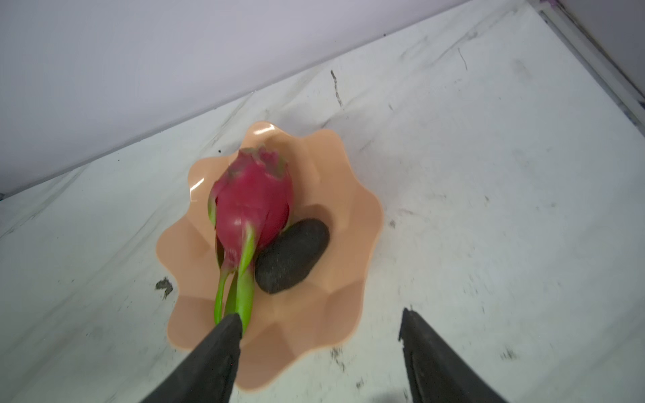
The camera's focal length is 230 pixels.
- Advance the TCP 83 millimeters along its approach direction: would it remain short of the blackish bumpy oval fruit seen at column 285, row 261?
Options: No | Yes
- Yes
- How far in the gripper's pointing direction does the dragon fruit seen at column 252, row 192 lie beyond the fingertips?
Options: 147 millimeters | 78 millimeters
- 147 millimeters
- Suppose you drive the end effector forward by 54 millimeters. Would you still come up short of the fruit bowl seen at column 305, row 318?
Options: No | Yes
- Yes
- teleop check: sideways distance from claw to the dragon fruit seen at column 252, row 192?
Options: 70 millimeters left | 70 millimeters right
- 70 millimeters left
